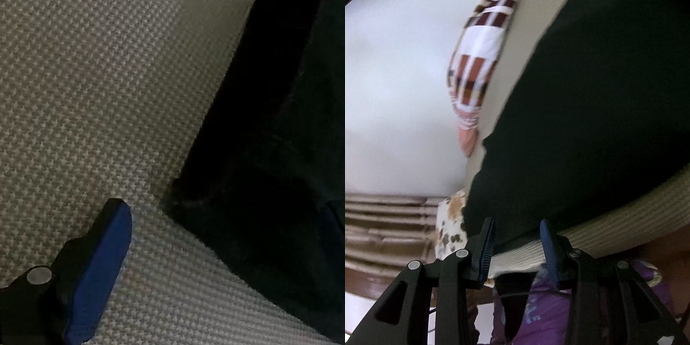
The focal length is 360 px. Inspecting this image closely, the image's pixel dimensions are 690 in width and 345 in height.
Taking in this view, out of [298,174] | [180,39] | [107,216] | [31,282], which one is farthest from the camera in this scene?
[180,39]

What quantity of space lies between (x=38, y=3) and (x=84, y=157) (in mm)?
63

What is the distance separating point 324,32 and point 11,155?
0.454 feet

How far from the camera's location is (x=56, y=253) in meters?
0.12

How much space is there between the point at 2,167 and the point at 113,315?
67 millimetres

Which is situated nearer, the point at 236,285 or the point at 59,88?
the point at 59,88

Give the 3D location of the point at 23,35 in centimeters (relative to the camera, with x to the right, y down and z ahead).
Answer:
(-5.8, -4.9, 12.0)

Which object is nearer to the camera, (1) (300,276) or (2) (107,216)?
(2) (107,216)

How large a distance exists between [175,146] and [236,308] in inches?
3.27

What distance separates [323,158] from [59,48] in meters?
0.12

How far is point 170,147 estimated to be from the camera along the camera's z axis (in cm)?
15.4

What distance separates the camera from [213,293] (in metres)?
0.16

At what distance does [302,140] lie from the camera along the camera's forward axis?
136mm

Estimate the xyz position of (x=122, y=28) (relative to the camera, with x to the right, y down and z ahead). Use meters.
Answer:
(-0.023, -0.061, 0.145)

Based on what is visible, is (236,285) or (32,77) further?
(236,285)

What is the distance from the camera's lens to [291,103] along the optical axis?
5.21 inches

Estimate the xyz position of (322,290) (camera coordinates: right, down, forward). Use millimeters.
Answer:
(68, 58, 153)

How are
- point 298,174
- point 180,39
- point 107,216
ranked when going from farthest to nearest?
point 180,39 → point 298,174 → point 107,216

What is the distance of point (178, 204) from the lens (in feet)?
0.48

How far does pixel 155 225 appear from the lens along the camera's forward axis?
146 millimetres

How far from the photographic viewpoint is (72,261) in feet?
0.29

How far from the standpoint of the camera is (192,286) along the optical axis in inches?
5.99
